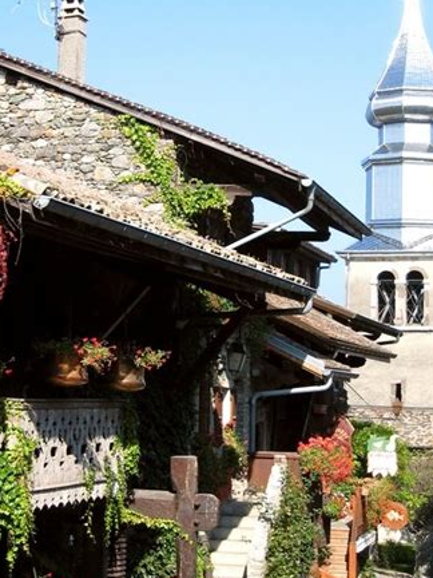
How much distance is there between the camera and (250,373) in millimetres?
19234

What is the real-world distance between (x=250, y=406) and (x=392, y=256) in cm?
3330

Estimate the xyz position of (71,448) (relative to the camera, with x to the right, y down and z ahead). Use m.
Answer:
(-1.21, 1.33, 11.08)

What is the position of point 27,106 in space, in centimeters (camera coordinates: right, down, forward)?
(-242, -234, 1705)

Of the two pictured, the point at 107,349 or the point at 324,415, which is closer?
the point at 107,349

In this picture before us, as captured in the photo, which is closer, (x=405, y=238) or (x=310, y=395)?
(x=310, y=395)

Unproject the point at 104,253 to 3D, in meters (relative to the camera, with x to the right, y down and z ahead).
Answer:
(-0.95, -0.30, 11.33)

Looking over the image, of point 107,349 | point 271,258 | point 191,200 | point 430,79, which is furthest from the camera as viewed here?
point 430,79

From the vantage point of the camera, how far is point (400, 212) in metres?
52.0

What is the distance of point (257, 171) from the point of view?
16887 millimetres

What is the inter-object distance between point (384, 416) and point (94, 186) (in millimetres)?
32958

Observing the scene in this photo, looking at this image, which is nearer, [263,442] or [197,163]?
[197,163]

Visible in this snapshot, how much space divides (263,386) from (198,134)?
5.19m

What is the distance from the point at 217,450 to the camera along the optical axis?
55.2 feet

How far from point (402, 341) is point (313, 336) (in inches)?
1236

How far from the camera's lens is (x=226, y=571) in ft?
51.0

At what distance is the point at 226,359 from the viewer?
1736 centimetres

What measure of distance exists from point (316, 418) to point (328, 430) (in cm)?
63

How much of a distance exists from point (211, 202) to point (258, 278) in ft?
11.0

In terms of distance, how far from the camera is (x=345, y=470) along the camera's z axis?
64.1 feet

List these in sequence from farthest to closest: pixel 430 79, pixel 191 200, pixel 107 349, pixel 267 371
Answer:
pixel 430 79 > pixel 267 371 > pixel 191 200 > pixel 107 349

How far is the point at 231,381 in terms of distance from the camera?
58.5 feet

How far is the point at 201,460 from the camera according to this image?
15.7 meters
